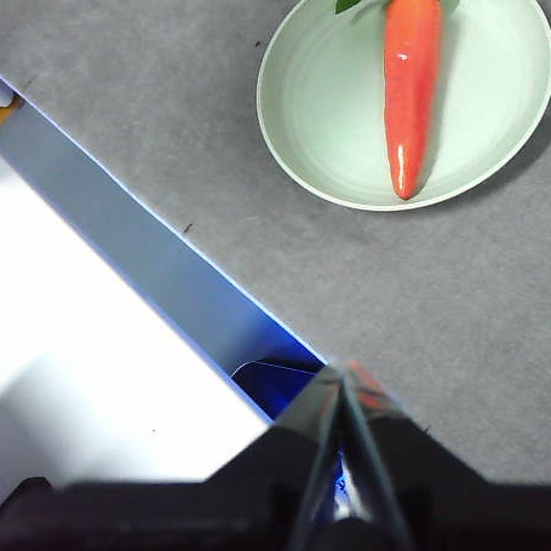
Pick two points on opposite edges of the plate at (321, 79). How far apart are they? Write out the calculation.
Actual span ≈ 19.5 cm
Opposite edges: (257, 96), (549, 96)
Span in the image = 549 - 257 = 292 px
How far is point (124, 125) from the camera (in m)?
0.434
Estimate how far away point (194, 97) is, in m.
0.428
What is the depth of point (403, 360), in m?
0.334
